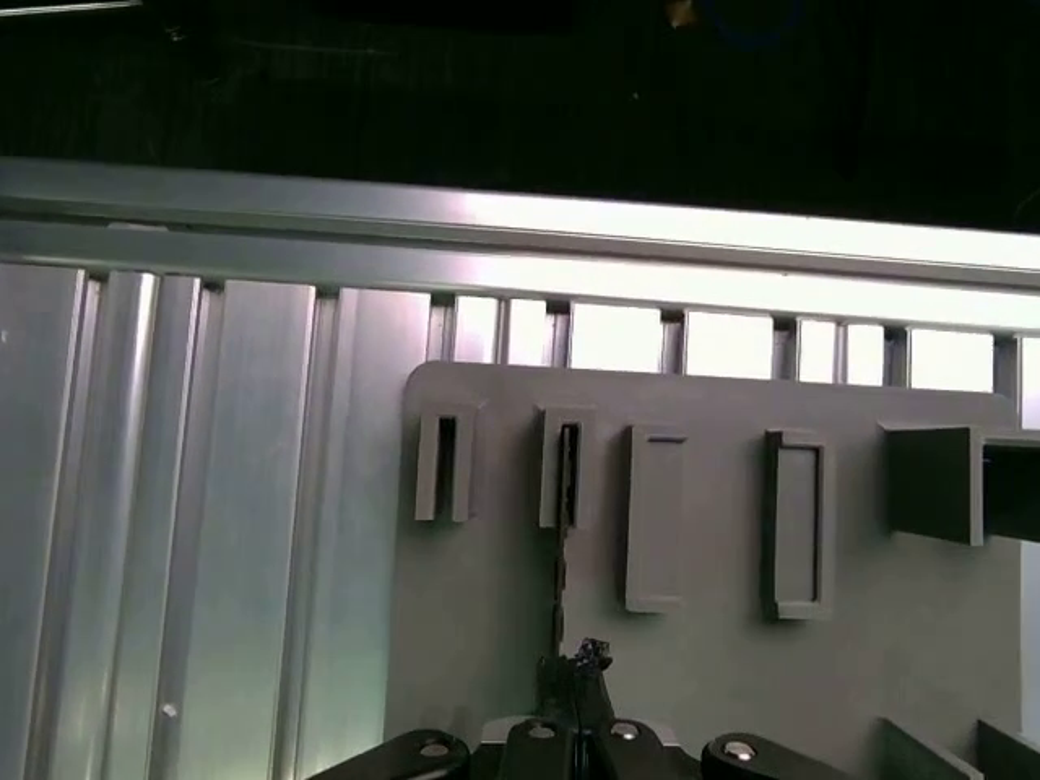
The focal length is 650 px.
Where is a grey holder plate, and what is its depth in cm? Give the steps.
Position in the image: (745, 577)
Endpoints: (398, 554), (1017, 590)
Apparent size = sqrt((1017 - 398)^2 + (590 - 554)^2) = 620 px
True size: about 20.8 cm
Depth = focal length * true size / apparent size = 650 * 20.8 / 620 = 21.8 cm
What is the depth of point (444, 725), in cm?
20.7
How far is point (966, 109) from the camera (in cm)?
106.4
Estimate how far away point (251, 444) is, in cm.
21.5
